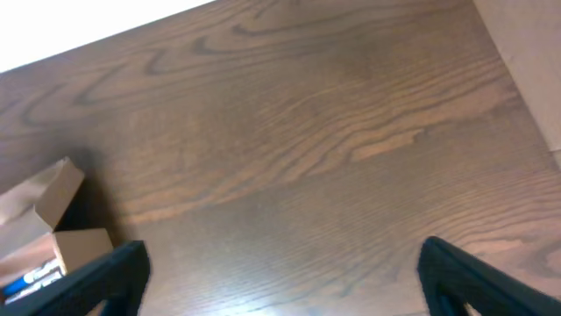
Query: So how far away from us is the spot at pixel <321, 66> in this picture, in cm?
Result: ~46.7cm
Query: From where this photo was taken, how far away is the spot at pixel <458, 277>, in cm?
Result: ~7.4cm
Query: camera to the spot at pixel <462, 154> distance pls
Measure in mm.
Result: ~420mm
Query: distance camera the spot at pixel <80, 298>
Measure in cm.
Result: ~6.7cm
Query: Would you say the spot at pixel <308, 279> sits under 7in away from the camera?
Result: nope
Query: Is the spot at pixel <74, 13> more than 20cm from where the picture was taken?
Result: yep
